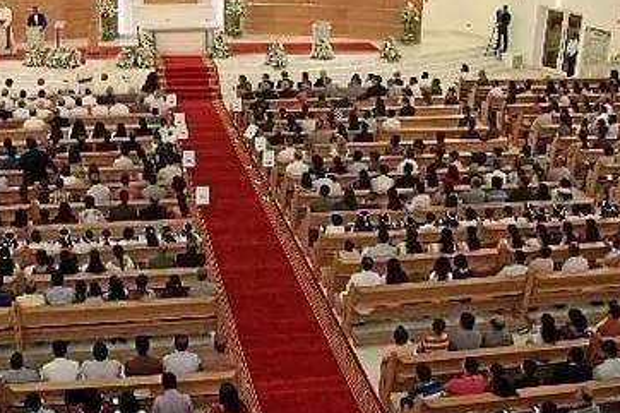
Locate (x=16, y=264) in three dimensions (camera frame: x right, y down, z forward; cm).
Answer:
(-318, 63, 999)

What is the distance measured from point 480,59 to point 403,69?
2.45 meters

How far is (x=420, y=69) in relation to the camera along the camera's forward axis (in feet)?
75.0

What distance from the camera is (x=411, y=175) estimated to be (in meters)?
12.6

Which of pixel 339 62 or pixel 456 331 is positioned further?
pixel 339 62

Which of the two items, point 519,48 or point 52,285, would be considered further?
point 519,48

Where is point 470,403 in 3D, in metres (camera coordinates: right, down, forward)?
(1.29, 1.59, 7.72)

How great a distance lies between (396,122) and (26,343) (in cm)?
814

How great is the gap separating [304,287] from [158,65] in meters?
11.2

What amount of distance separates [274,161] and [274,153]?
0.41 metres

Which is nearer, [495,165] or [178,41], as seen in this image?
[495,165]

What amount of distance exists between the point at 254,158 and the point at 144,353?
7.24 metres

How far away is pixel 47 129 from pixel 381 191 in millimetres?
5653

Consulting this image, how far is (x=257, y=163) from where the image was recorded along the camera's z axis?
14777 millimetres

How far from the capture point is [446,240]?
1066cm

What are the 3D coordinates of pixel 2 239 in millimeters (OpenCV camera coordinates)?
(-3469, 369, 10395)

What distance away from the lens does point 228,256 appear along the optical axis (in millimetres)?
11676

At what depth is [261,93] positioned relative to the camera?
16.9 m

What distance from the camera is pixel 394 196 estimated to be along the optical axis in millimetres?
11911

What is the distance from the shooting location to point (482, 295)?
9.94 metres

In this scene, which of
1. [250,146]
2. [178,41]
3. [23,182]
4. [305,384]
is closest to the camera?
[305,384]

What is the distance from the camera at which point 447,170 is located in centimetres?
1323

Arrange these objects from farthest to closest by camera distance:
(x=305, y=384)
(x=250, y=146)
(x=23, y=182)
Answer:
(x=250, y=146) → (x=23, y=182) → (x=305, y=384)
